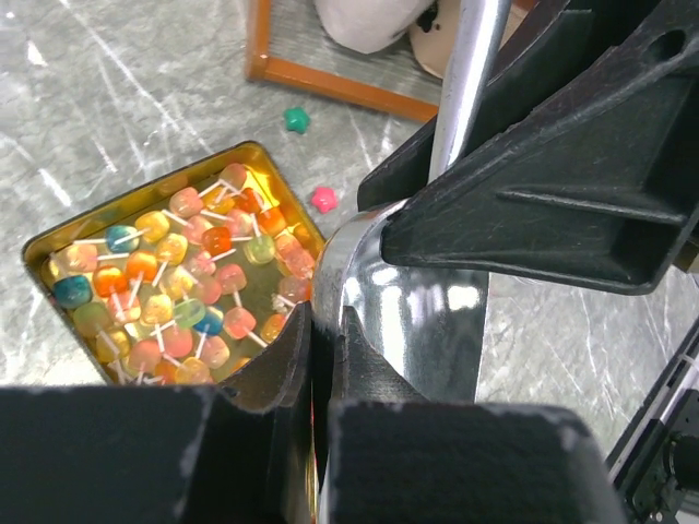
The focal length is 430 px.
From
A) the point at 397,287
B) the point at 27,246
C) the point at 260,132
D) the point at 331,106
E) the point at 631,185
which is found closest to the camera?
the point at 631,185

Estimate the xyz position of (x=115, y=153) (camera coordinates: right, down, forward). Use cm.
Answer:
(-17.6, -8.4, 32.0)

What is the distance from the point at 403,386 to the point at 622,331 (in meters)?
0.57

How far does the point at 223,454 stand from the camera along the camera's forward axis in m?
0.04

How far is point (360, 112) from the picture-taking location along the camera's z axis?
422 millimetres

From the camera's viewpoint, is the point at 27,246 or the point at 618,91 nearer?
the point at 618,91

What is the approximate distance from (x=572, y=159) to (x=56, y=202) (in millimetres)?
325

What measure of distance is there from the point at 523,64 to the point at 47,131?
32.3 centimetres

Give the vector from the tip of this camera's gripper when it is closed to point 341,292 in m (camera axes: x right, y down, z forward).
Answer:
(0.004, -0.010, -0.032)

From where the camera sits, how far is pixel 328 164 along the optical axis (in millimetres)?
396

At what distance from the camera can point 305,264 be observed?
0.35 meters

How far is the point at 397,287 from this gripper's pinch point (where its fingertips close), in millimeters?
26

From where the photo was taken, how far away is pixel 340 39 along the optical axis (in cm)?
39.7

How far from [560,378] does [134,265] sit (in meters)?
0.45

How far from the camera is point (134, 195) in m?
0.28

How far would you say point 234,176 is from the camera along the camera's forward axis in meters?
0.34

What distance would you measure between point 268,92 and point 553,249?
32.5 centimetres

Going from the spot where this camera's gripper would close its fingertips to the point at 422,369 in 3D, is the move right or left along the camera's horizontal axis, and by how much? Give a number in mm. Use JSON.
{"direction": "right", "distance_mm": 34}

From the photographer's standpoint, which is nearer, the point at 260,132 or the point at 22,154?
the point at 22,154

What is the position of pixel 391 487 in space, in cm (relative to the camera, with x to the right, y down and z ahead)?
(0.3, 1.6, 3.0)

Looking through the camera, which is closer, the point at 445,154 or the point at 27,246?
the point at 445,154

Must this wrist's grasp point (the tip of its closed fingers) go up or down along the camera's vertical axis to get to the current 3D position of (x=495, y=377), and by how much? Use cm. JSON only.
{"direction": "down", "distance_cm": 9.8}

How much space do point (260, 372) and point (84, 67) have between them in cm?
34.3

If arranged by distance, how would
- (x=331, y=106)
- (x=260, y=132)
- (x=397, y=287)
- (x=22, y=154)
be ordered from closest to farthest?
(x=397, y=287) < (x=22, y=154) < (x=260, y=132) < (x=331, y=106)

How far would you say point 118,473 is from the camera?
0.100 feet

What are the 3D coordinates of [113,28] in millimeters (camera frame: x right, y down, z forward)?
(-186, -187, 334)

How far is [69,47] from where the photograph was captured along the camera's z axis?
31.9 centimetres
